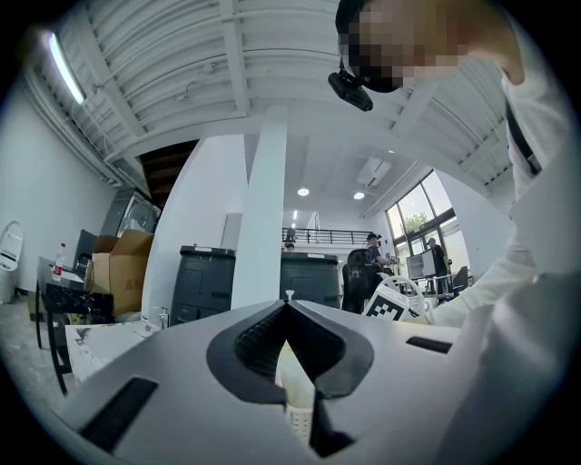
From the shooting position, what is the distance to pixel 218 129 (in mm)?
1291

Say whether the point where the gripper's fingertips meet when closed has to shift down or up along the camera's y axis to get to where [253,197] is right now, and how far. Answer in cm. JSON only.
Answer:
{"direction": "up", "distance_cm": 25.6}

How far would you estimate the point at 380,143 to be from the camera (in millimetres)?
1408

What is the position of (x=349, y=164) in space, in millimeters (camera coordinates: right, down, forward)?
(2570, -2947, 5339)

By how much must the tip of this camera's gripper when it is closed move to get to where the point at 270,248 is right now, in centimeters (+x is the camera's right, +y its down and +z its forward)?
(-10.3, 2.7, 56.1)

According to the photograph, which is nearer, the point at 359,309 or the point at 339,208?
the point at 359,309

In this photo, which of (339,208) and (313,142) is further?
(339,208)

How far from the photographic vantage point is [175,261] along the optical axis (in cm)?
103.1

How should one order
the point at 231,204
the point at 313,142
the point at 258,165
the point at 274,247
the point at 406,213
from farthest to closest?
the point at 406,213 → the point at 313,142 → the point at 231,204 → the point at 258,165 → the point at 274,247

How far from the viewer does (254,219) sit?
2.362 feet

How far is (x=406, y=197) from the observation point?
5.155 m

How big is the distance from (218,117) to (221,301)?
1838 millimetres

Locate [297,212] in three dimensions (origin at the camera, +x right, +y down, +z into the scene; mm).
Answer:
(398, -1123, 7521)

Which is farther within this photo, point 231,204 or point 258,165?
point 231,204

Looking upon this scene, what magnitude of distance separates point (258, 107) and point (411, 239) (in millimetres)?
7036

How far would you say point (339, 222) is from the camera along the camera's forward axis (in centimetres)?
800.9

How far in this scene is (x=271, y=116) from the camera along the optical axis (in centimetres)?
114.3

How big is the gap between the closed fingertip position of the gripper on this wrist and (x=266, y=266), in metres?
0.552

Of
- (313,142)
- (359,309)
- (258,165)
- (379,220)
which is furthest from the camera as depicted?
(379,220)

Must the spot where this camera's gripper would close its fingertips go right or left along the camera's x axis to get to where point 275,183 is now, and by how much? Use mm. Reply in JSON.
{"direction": "left", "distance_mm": 99}

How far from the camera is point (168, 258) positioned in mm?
930

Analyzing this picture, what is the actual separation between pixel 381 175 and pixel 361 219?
10.167 ft

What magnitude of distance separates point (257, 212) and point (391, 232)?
7.671m

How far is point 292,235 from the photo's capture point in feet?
24.280

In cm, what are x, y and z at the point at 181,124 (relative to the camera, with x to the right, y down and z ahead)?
(-133.3, -131.6, 113.8)

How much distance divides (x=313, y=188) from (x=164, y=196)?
6195 mm

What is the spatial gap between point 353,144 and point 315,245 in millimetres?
4938
